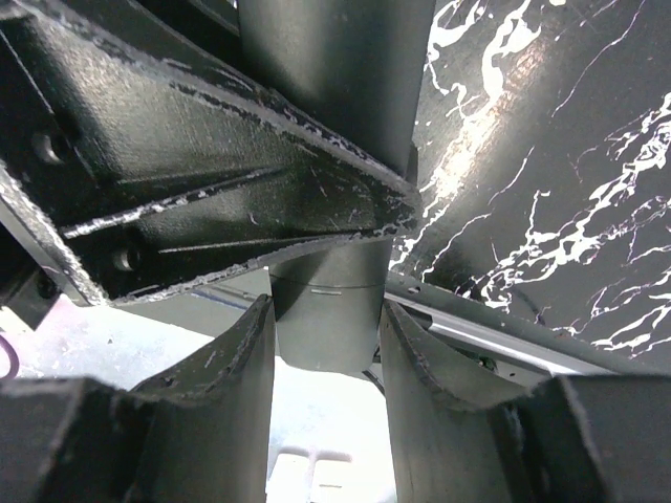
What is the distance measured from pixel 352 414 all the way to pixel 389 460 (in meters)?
0.139

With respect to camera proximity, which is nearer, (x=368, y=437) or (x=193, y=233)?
(x=193, y=233)

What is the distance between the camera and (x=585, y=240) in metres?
0.342

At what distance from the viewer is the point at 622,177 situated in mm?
303

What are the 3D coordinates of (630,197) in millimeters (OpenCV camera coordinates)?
(225, -45, 314)

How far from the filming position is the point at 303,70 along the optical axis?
0.082m

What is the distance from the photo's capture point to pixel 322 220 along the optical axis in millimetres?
101

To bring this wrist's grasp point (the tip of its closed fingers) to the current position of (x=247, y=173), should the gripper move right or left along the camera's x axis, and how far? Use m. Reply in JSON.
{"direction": "left", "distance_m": 0.018}

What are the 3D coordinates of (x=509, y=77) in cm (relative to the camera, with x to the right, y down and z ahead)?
(10.8, -11.4, 26.0)

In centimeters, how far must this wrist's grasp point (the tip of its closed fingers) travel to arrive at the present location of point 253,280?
24.6

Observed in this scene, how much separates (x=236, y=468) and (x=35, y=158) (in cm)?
7.0

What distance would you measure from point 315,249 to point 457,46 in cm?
20.8

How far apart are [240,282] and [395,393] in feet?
0.974

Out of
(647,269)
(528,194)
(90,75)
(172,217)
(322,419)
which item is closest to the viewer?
(90,75)

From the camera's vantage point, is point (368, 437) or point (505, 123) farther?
point (368, 437)

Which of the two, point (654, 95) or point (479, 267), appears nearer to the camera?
point (654, 95)

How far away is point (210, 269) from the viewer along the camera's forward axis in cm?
10.2

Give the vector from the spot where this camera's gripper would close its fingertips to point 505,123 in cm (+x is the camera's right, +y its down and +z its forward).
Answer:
(11.6, -11.0, 13.0)

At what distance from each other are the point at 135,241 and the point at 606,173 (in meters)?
0.323

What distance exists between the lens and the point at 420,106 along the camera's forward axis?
0.275 metres

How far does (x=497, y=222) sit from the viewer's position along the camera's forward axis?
333 millimetres

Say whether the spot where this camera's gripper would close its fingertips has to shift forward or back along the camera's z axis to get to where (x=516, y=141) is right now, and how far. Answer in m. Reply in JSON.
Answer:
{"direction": "forward", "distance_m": 0.139}

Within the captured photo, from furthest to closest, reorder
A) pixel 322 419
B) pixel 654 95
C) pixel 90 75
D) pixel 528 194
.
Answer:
pixel 322 419, pixel 528 194, pixel 654 95, pixel 90 75

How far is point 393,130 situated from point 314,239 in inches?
1.27

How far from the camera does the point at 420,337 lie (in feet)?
0.332

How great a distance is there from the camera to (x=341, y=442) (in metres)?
0.584

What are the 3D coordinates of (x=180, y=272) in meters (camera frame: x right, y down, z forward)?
(-0.040, 0.004, 0.102)
